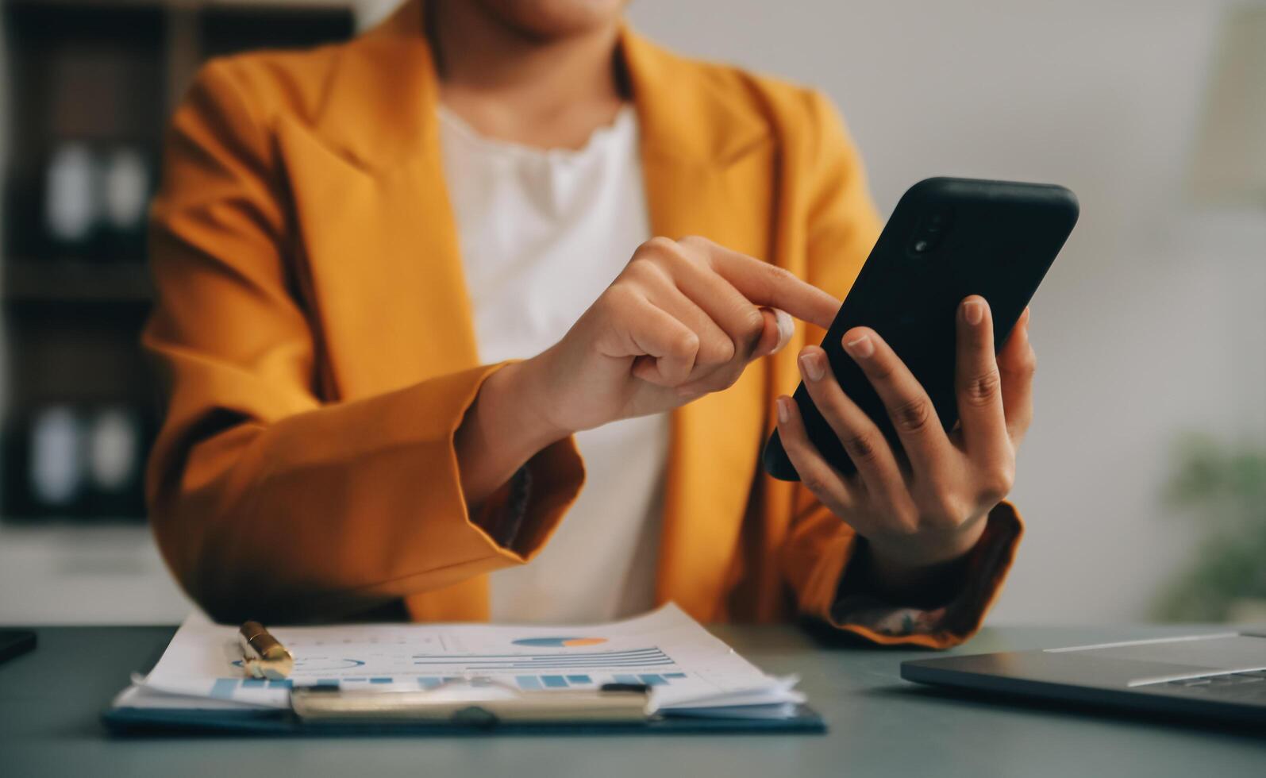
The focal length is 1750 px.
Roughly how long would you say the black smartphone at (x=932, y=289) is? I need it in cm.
That's around 16.6 centimeters.
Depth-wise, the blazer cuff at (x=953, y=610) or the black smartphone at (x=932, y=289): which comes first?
The black smartphone is nearer.
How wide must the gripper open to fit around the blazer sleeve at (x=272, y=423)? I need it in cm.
Somewhere near 19.5 centimeters.
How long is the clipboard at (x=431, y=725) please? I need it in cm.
Around 26.2 centimeters, longest side.
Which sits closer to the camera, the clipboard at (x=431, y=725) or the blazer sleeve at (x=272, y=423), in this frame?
Pretty sure it's the clipboard.
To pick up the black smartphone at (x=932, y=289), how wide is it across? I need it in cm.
6.9 centimeters or so.
